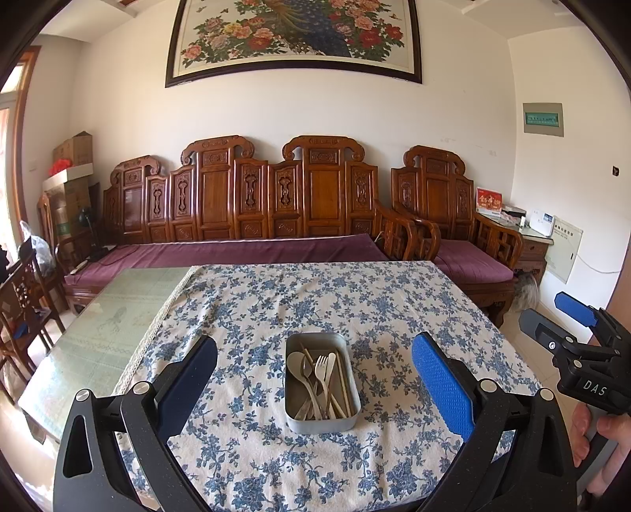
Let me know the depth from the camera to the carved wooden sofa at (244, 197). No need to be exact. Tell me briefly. It's roughly 1.5 m from the lens.
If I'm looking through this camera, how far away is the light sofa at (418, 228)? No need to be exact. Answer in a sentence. I don't see the light sofa anywhere in the frame.
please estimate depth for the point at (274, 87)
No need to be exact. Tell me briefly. Approximately 1.2 m.
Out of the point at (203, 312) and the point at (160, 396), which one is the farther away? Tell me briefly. The point at (203, 312) is deeper.
